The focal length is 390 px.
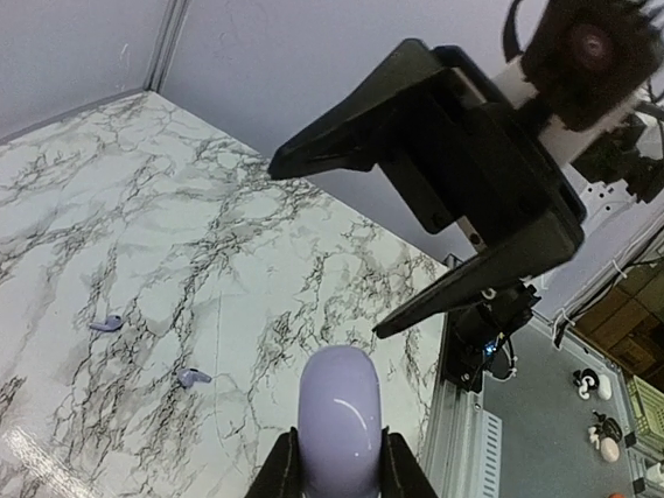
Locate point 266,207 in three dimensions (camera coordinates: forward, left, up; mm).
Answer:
(604, 101, 65)

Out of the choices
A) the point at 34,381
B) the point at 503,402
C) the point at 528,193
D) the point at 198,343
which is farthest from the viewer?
the point at 503,402

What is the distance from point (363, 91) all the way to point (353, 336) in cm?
39.2

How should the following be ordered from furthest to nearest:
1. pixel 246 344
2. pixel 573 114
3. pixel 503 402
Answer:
1. pixel 503 402
2. pixel 246 344
3. pixel 573 114

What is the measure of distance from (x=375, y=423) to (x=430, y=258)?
648 mm

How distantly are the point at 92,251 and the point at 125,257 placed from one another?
41 mm

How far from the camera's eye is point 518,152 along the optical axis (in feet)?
0.458

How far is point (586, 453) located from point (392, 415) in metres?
0.400

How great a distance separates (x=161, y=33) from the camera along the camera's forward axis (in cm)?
67.2

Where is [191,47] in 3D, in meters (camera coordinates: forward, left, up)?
(0.705, 0.290, 0.414)

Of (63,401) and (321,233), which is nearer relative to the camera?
(63,401)

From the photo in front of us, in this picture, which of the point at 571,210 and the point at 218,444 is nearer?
the point at 571,210

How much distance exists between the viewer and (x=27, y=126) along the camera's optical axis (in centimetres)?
48.9

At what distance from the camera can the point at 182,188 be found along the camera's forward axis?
0.545 m

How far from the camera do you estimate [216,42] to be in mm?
686

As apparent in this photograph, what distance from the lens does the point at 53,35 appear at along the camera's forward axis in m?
0.436

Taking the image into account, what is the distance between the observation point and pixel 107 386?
1.000 feet

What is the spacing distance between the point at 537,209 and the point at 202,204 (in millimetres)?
481

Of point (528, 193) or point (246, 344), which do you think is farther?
point (246, 344)

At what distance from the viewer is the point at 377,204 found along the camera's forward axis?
2.422ft

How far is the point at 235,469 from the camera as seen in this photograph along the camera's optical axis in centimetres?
30.6

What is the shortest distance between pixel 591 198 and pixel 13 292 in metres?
0.664

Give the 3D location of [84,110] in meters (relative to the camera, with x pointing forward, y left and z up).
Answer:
(0.568, 0.434, 0.241)
